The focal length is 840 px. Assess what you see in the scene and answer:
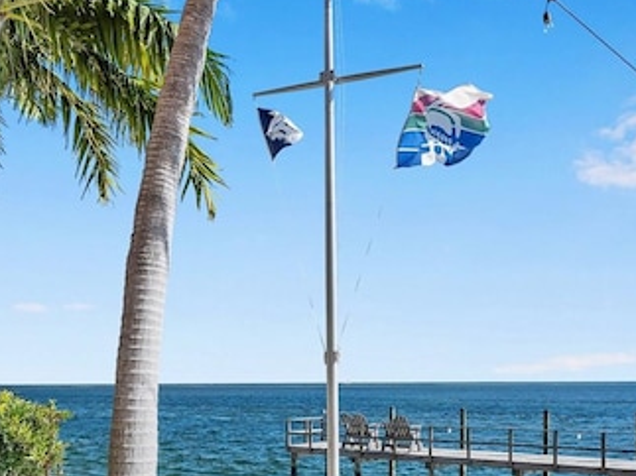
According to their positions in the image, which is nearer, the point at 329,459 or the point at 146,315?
the point at 146,315

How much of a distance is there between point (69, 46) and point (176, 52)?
3.94 metres

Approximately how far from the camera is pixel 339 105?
9724 millimetres

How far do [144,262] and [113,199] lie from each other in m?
6.12

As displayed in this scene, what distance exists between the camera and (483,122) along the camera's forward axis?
377 inches

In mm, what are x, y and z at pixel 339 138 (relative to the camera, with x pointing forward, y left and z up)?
(9657, -253, 1113)

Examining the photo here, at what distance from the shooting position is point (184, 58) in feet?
14.8

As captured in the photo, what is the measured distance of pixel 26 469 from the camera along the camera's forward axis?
383cm

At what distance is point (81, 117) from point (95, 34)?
1985mm

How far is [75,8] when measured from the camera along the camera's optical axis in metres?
7.70

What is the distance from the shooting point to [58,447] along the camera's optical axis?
399 cm

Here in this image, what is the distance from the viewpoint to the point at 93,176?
9903mm

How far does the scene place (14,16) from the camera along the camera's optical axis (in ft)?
23.7

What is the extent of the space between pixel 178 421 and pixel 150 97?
6713cm

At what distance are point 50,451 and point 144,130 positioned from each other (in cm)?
512

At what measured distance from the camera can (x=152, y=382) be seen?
413cm

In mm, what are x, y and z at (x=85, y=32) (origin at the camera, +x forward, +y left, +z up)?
(7815, 2056, 1816)

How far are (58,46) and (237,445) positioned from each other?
45075 mm

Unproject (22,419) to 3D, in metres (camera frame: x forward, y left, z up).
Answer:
(3.86, 1.33, -0.83)
